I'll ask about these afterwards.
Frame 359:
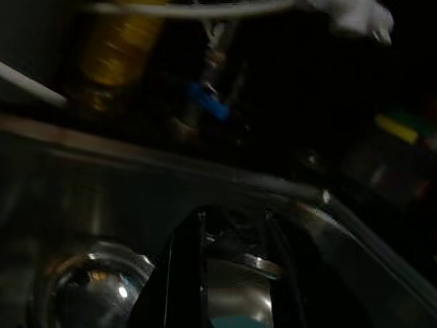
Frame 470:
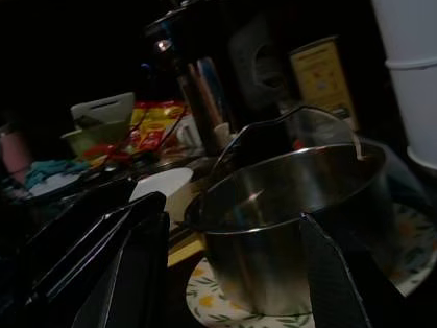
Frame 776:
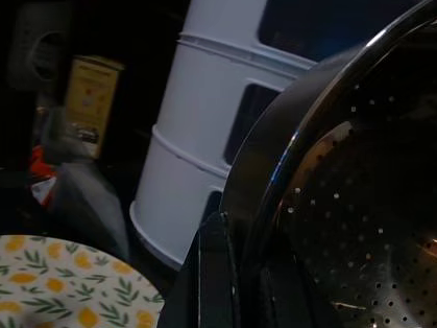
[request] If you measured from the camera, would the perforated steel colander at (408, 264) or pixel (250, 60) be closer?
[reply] perforated steel colander at (408, 264)
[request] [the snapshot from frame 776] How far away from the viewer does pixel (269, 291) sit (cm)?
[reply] 7.6
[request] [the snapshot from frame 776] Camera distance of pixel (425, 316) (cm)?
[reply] 16.9
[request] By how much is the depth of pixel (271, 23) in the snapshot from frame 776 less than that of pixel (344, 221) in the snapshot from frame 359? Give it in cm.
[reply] 24.2
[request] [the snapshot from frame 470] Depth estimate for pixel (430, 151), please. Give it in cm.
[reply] 39.0
